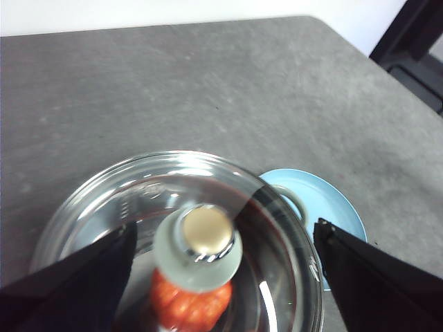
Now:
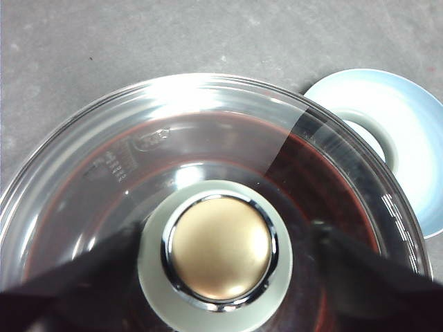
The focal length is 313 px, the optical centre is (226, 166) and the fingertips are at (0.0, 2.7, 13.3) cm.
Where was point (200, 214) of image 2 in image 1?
[197, 214]
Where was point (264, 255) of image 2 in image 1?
[228, 237]
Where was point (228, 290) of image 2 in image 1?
[209, 249]
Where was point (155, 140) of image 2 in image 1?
[155, 191]
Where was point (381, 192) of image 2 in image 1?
[299, 241]
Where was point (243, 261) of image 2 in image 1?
[217, 237]
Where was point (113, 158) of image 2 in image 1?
[125, 198]
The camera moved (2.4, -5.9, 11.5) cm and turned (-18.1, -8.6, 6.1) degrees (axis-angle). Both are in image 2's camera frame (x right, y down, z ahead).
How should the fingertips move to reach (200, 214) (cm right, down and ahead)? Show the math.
Match in image 1: (197, 214)
Lens distortion: small
With the camera's turn undone = (197, 214) rotated by (18.1, 8.6, -6.1) degrees = (244, 115)
Shift in y = 115 - 214 = -99 px
Pixels from centre = 115 - 166 = -51 px
Depth = (focal length * move down - pixels from centre * move ahead) / shift = (313 * (-5.9) - (-51) * 11.5) / (-99) = (-1846.7 - (-586.5)) / (-99) = -1260.2 / (-99) = 12.7 cm
Right of the camera = (x - centre x) * depth / focal length = (200 - 226) * 12.7 / 313 = -1.1 cm
Down from the camera = (y - centre y) * depth / focal length = (214 - 166) * 12.7 / 313 = 1.9 cm
From the fingertips = (right, down, depth) - fingertips = (-1.1, 1.9, 12.7) - (0.0, 2.7, 13.3) = (-1.1, -0.8, -0.6) cm
Between the fingers? yes
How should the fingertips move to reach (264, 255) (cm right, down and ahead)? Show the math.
Match in image 1: (228, 237)
Lens distortion: small
With the camera's turn undone = (228, 237) rotated by (18.1, 8.6, -6.1) degrees = (277, 134)
Shift in y = 134 - 255 = -121 px
Pixels from centre = 134 - 166 = -32 px
Depth = (focal length * move down - pixels from centre * move ahead) / shift = (313 * (-5.9) - (-32) * 11.5) / (-121) = (-1846.7 - (-368)) / (-121) = -1478.7 / (-121) = 12.2 cm
Right of the camera = (x - centre x) * depth / focal length = (264 - 226) * 12.2 / 313 = 1.5 cm
Down from the camera = (y - centre y) * depth / focal length = (255 - 166) * 12.2 / 313 = 3.5 cm
From the fingertips = (right, down, depth) - fingertips = (1.5, 3.5, 12.2) - (0.0, 2.7, 13.3) = (1.5, 0.8, -1.1) cm
Between the fingers? yes
